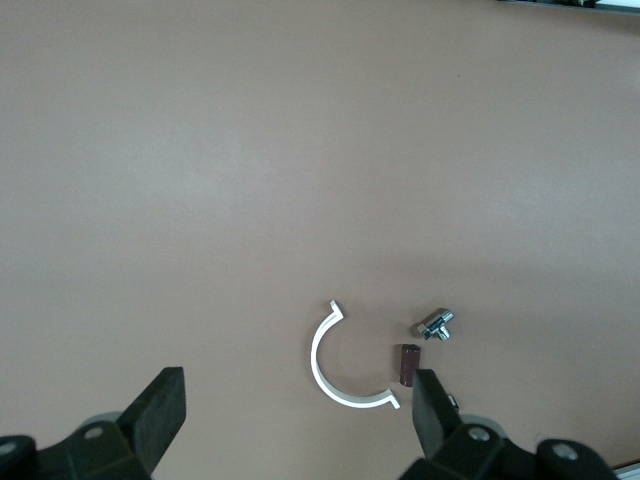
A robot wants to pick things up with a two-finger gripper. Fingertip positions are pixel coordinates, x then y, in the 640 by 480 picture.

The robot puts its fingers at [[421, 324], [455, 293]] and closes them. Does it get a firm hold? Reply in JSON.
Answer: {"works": false, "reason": "finger_hits_object"}

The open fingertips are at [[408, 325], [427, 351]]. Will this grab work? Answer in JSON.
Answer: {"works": false, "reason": "slips"}

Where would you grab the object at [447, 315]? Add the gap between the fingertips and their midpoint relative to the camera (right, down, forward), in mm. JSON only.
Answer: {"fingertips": [[427, 311], [446, 342]], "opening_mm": 59, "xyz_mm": [184, 133, 623]}

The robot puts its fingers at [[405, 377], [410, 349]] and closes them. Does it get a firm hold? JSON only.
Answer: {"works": false, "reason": "too_narrow"}

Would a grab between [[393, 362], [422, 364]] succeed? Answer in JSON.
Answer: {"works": true}

